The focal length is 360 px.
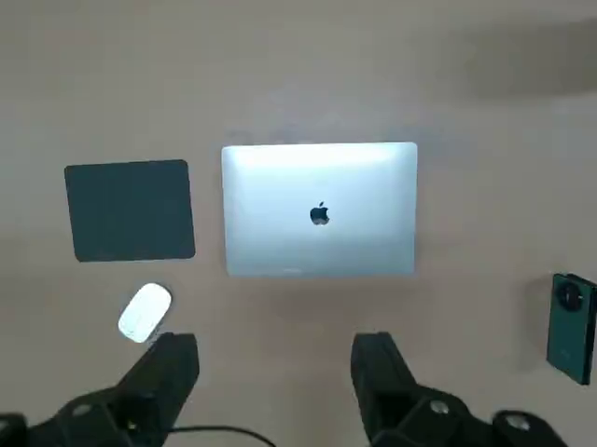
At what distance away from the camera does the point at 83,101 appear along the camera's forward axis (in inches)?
22.74

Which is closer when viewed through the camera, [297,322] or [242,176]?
[242,176]

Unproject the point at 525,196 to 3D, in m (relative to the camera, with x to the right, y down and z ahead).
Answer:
(0.356, -0.048, 0.569)

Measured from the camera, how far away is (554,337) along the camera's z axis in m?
0.586

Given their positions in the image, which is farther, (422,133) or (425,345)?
(425,345)

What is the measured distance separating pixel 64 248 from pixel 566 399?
2.941 ft

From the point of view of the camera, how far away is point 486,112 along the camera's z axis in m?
0.554

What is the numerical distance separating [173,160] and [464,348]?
1.894ft

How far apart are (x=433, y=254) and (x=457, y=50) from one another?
31.8 centimetres

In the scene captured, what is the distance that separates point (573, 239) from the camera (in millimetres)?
575

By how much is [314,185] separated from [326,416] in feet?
1.337

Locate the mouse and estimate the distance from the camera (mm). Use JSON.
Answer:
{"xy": [144, 312], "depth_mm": 603}

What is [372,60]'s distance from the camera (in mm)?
551

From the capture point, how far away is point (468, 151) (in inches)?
22.17

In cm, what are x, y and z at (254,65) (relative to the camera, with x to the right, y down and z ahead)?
(-7.3, -25.2, 55.9)

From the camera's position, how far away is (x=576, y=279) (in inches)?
21.51

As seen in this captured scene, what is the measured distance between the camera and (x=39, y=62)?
22.53 inches
